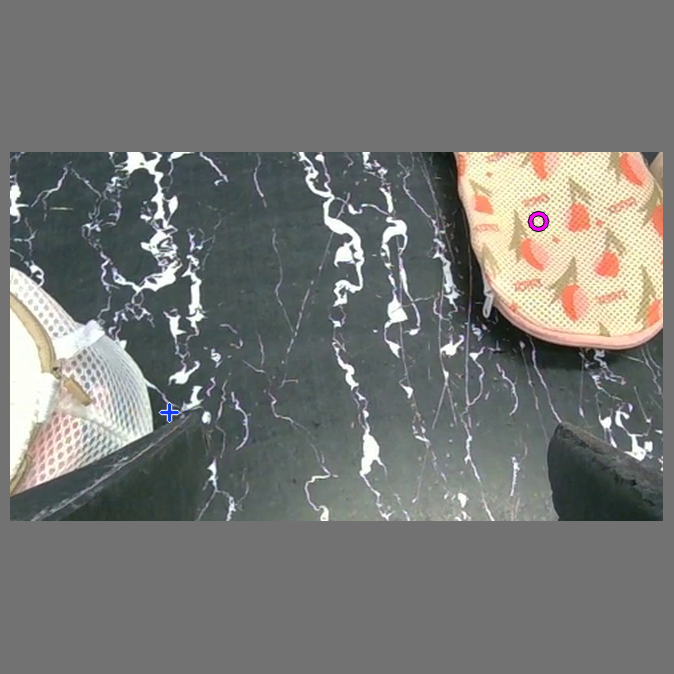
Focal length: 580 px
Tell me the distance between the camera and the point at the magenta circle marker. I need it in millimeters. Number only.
427
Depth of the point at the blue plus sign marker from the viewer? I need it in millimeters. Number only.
386
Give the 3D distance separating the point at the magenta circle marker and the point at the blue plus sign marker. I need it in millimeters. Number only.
298
